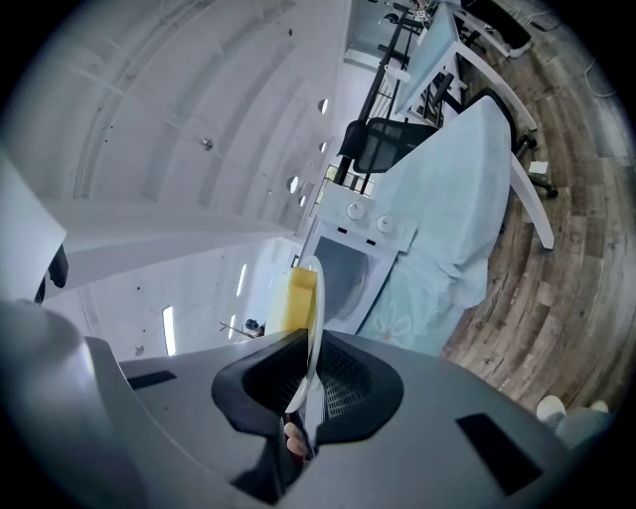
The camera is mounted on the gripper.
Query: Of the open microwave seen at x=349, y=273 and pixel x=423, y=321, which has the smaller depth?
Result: pixel x=423, y=321
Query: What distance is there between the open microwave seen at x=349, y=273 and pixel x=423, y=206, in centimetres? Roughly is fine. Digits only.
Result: 30
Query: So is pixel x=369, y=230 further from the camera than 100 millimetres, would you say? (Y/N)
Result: Y
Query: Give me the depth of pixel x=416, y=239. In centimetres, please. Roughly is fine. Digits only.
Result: 33
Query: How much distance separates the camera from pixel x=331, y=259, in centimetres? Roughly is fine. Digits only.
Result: 46
